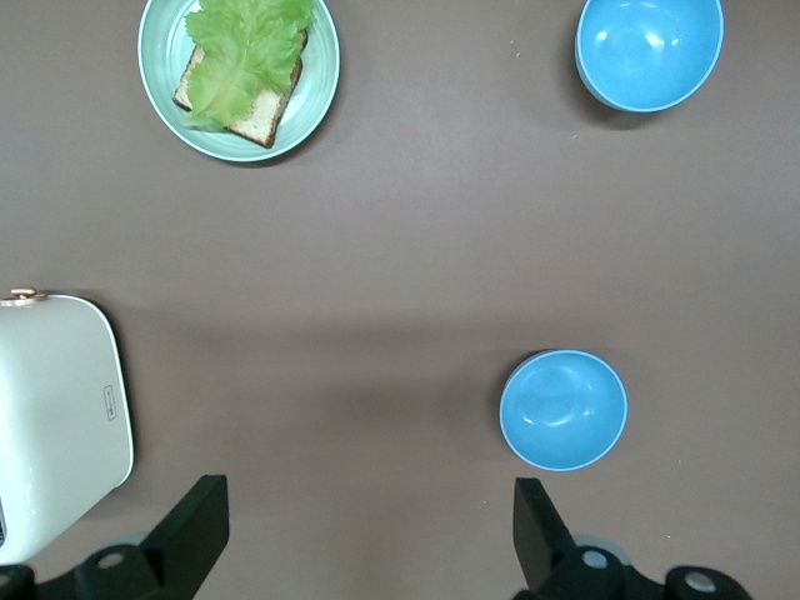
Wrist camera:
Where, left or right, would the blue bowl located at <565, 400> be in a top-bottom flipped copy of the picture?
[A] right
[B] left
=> [A]
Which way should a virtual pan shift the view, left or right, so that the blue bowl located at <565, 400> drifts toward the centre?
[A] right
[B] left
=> [A]
